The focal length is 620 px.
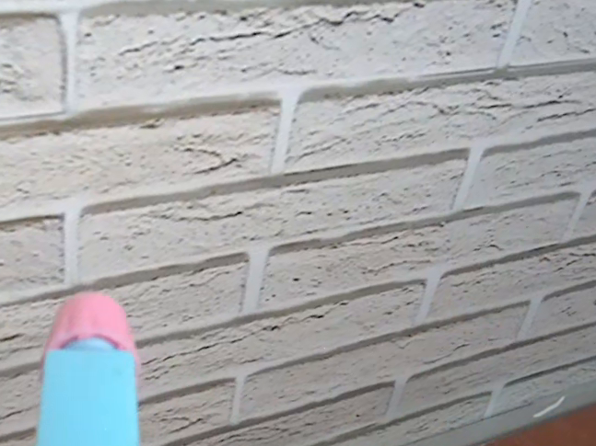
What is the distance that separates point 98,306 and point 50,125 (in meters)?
0.235

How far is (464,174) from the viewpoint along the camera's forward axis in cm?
51.2

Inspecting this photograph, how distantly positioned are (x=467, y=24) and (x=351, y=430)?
0.301m

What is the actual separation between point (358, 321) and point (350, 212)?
0.094m

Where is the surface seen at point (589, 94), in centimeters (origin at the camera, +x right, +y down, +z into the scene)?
(18.9, -7.7, 55.7)

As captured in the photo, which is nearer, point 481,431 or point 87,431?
point 87,431

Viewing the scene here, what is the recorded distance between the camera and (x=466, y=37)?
0.458 metres

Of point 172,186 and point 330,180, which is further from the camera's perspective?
point 330,180

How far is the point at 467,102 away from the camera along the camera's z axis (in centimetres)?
48.3

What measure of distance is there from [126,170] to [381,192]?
19.3cm

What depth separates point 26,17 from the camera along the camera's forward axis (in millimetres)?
279

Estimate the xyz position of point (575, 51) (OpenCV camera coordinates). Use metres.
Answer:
(0.168, -0.099, 0.527)

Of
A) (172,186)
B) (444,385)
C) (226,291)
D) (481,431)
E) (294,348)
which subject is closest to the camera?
(172,186)

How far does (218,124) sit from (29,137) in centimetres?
11.0

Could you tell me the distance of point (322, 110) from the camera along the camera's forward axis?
409mm

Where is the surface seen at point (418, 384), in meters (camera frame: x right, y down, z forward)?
(0.100, 0.136, 0.597)

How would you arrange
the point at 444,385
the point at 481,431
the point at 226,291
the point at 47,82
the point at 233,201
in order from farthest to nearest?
the point at 481,431 > the point at 444,385 > the point at 226,291 > the point at 233,201 > the point at 47,82

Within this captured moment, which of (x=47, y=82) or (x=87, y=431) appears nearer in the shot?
(x=87, y=431)

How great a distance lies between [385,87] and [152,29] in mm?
163

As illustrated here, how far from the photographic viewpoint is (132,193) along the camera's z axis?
346 mm

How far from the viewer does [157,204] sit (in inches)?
14.15

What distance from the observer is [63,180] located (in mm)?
317

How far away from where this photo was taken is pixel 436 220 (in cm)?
51.6
